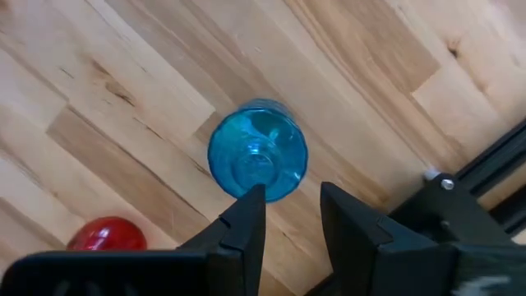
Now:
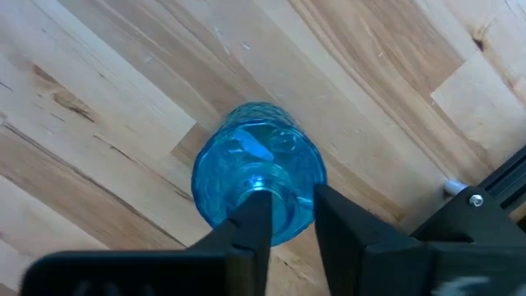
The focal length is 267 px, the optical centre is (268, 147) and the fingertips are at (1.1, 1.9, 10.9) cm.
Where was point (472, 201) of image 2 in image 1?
[443, 185]
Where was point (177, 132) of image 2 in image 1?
[200, 118]
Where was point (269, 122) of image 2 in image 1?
[266, 109]
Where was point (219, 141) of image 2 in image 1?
[228, 122]
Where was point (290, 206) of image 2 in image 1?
[276, 171]
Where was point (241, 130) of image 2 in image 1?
[245, 115]
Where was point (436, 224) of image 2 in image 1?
[413, 205]
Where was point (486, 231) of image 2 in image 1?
[457, 213]
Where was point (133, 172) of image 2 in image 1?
[162, 148]
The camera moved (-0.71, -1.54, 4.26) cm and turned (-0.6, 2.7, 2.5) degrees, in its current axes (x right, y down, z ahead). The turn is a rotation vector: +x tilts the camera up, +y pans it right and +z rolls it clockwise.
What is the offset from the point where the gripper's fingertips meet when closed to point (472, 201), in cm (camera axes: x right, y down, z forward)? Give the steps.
Same point in image 1: (443, 185)
Lens distortion: small
Without the rotation = (443, 185) rotated by (0.6, -2.7, -2.5) degrees = (427, 174)
Disparity in x = 427 - 472 = -45 px
Pixels from centre = 427 - 268 = 159 px
Depth = (focal length * move right - pixels from centre * move ahead) / disparity = (267 * (-0.71) - 159 * 4.26) / (-45) = (-189.57 - 677.34) / (-45) = -866.91 / (-45) = 19.3 cm
Right of the camera ≈ 14.9 cm
Down from the camera ≈ 4.0 cm
Offset = (right, down, depth) - fingertips = (14.9, 4.0, 19.3) - (1.1, 1.9, 10.9) = (13.8, 2.1, 8.4) cm
Between the fingers? no
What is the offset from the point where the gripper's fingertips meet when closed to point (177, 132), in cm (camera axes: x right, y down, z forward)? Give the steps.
Same point in image 1: (200, 118)
Lens distortion: small
Without the rotation = (200, 118) rotated by (0.6, -2.7, -2.5) degrees = (185, 118)
Disparity in y = 118 - 132 = -14 px
Pixels from centre = 118 - 147 = -29 px
Depth = (focal length * move down - pixels from centre * move ahead) / disparity = (267 * (-1.54) - (-29) * 4.26) / (-14) = (-411.18 - (-123.54)) / (-14) = -287.64 / (-14) = 20.5 cm
Right of the camera = (x - centre x) * depth / focal length = (177 - 268) * 20.5 / 267 = -7.0 cm
Down from the camera = (y - centre y) * depth / focal length = (132 - 147) * 20.5 / 267 = -1.2 cm
Offset = (right, down, depth) - fingertips = (-7.0, -1.2, 20.5) - (1.1, 1.9, 10.9) = (-8.1, -3.1, 9.6) cm
Between the fingers? no
